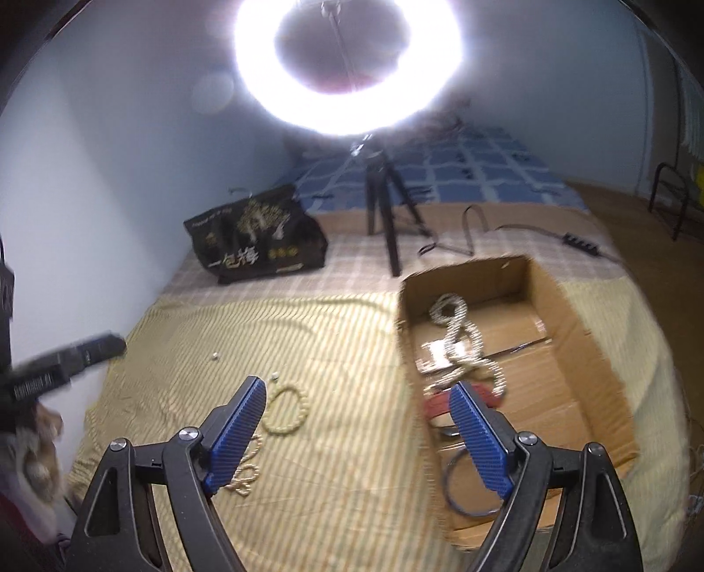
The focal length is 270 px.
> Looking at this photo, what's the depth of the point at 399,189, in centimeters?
38.4 cm
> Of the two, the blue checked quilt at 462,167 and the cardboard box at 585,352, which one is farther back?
the blue checked quilt
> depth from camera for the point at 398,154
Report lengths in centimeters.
87.4 cm
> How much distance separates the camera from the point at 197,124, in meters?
0.568 m
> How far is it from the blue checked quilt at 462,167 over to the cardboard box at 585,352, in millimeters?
695 mm
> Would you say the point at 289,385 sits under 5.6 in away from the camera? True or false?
false
